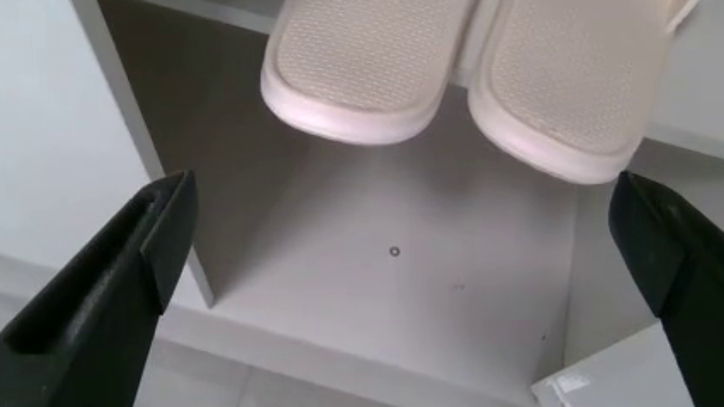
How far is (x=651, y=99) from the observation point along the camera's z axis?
228mm

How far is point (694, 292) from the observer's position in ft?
0.31

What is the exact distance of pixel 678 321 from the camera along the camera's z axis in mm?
98

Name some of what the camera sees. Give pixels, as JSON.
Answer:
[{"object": "slippers", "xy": [564, 51]}]

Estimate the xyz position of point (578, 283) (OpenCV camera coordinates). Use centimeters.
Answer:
(17.8, 6.6, 45.3)

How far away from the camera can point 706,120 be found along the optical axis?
25.1 centimetres

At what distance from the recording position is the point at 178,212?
11.3cm

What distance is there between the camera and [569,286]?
1.516 feet

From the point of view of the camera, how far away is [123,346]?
0.09 meters

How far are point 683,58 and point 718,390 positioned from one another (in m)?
0.22

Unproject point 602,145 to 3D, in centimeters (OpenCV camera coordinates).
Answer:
(9.2, -2.2, 21.1)

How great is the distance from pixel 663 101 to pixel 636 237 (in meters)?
0.17

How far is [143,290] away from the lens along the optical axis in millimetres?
100
